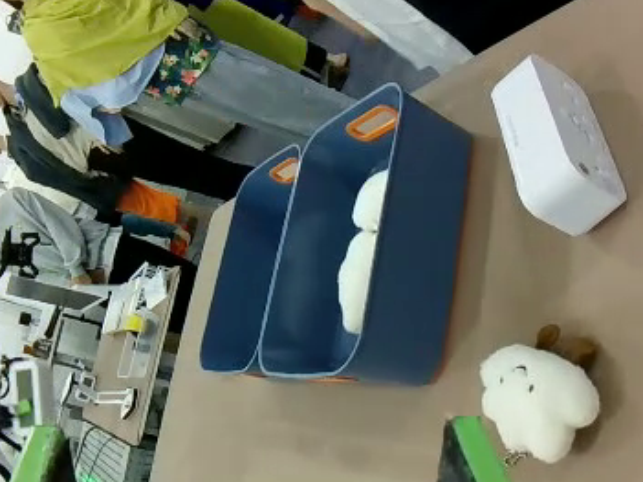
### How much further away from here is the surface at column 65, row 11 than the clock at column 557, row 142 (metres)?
1.68

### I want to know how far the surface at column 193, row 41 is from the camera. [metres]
2.16

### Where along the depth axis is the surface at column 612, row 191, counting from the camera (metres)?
0.43

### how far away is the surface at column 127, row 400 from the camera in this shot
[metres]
2.09

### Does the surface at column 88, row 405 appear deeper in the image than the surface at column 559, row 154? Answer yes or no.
Yes.

